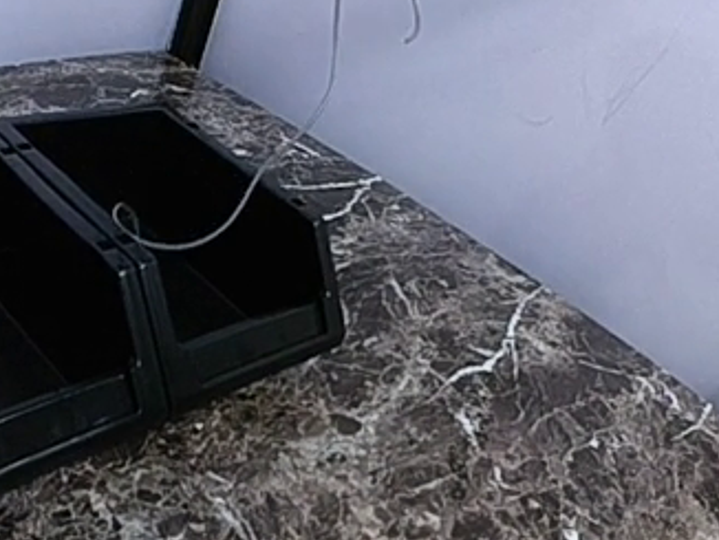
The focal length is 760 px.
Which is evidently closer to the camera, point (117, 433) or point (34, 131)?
point (117, 433)

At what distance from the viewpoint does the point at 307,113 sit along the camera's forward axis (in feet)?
2.600

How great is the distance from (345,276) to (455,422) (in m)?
0.135

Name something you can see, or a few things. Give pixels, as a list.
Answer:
- thin wire [340,1]

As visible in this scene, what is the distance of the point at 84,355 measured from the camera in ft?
1.041

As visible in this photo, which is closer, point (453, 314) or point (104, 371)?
point (104, 371)

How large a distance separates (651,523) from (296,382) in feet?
0.732

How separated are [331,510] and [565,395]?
0.711ft

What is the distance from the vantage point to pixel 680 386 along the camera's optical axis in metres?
0.559

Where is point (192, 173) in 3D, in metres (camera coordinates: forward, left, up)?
(0.428, 0.095, 0.057)

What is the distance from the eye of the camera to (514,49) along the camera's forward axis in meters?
0.655

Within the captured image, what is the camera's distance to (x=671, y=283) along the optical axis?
2.051 feet

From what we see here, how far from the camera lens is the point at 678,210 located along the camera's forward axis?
608 mm

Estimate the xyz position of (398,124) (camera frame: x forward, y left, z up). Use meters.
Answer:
(0.737, -0.038, 0.143)

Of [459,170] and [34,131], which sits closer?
[34,131]

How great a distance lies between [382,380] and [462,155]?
1.119 ft

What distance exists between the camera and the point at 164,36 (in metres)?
0.814

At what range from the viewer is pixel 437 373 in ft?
1.481
